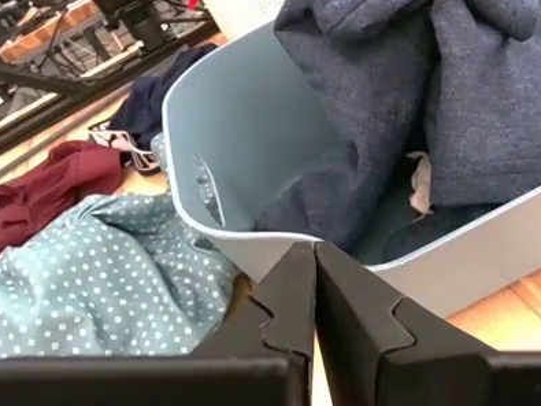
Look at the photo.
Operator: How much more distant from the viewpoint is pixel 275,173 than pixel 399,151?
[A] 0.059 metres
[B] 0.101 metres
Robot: B
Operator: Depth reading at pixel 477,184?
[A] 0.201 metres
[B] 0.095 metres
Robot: A
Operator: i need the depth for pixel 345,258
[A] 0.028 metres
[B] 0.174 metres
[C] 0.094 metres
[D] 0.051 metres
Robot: C
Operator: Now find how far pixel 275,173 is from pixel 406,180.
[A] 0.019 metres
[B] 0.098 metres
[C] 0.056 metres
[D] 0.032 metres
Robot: B
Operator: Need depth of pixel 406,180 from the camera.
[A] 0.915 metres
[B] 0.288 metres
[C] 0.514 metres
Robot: B
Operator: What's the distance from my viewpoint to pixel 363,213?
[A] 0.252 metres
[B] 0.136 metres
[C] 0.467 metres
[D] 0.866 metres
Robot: A
